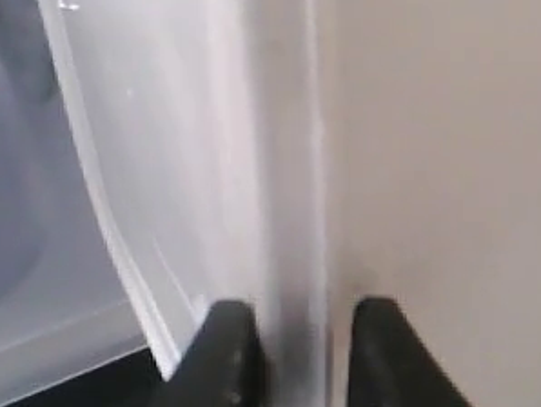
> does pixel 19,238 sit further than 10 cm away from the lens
yes
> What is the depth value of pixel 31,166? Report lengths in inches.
14.5 in
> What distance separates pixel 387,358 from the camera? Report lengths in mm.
100 mm
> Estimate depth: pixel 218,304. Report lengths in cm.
11.6 cm
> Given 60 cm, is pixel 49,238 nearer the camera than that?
yes
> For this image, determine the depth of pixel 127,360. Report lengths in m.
0.284 m
